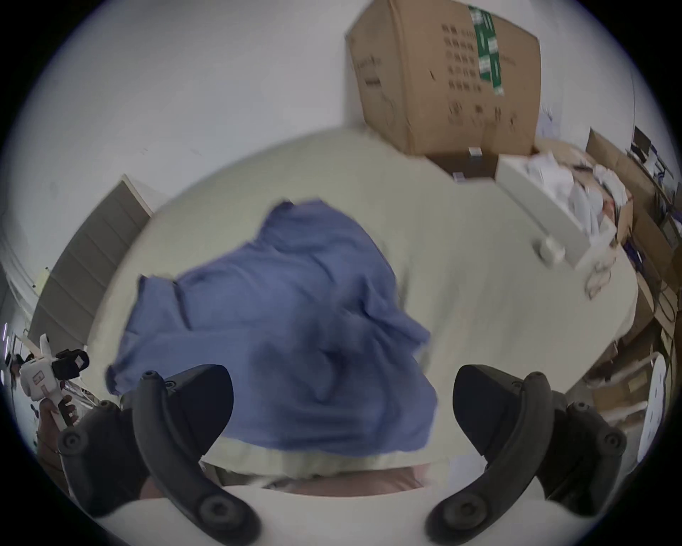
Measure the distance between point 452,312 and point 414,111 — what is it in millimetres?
492

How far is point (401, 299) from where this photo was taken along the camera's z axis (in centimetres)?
24.3

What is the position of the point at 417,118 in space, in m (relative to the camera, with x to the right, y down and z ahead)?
(0.198, -0.400, 0.399)

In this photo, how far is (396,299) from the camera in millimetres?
241

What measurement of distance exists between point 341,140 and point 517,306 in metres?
0.795

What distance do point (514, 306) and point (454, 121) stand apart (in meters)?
0.509

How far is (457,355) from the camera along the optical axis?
0.612 ft

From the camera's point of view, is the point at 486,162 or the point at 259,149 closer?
the point at 486,162

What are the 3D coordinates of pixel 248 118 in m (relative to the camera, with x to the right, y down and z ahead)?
(-0.468, -0.784, 0.753)

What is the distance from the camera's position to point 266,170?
2.141 feet

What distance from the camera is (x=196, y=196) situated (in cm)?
75.0

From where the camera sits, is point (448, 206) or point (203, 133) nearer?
point (448, 206)

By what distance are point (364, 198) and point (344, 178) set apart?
0.121 metres

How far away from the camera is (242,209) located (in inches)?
19.11

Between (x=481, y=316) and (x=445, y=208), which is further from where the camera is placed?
(x=445, y=208)

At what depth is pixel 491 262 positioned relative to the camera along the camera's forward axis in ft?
0.801

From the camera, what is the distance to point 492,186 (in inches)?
14.08

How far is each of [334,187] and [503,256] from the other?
1.232 ft

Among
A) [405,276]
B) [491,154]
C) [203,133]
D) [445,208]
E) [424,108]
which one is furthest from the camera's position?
[203,133]

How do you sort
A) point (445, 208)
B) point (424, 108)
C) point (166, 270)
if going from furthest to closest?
point (166, 270)
point (424, 108)
point (445, 208)

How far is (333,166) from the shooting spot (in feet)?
1.744

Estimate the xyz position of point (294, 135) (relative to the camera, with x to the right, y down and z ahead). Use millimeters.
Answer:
(-243, -720, 877)

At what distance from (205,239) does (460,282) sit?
0.562m
